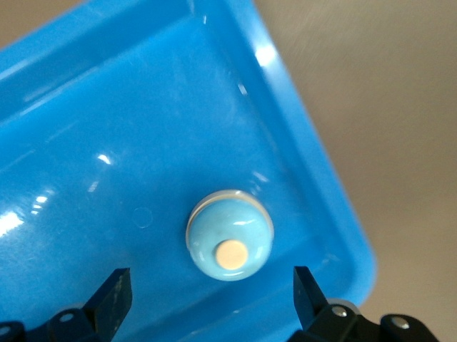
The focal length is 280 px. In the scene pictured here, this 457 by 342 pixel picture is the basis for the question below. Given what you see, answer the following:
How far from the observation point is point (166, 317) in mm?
226

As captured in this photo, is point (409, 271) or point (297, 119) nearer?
point (297, 119)

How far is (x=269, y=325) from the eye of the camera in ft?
0.692

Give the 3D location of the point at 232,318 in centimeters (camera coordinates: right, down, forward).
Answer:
(0.2, 12.1, 22.5)

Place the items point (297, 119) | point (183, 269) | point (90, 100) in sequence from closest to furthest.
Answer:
point (297, 119), point (90, 100), point (183, 269)

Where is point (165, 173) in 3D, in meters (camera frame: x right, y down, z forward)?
(-0.048, 0.001, 0.206)

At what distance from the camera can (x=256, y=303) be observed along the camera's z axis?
8.86 inches

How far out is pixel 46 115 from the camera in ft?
0.636

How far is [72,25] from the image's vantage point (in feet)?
0.515

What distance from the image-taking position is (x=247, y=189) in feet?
0.694

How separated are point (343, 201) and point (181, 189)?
11.6 centimetres

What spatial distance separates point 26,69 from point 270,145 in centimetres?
16.3

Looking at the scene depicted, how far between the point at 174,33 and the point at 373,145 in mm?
168

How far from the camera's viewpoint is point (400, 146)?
0.699ft

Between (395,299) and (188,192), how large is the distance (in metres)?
0.199

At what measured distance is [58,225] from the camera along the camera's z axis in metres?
0.208

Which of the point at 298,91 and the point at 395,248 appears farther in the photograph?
the point at 395,248

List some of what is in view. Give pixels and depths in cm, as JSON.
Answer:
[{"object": "blue bell", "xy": [228, 244], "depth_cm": 17.6}]
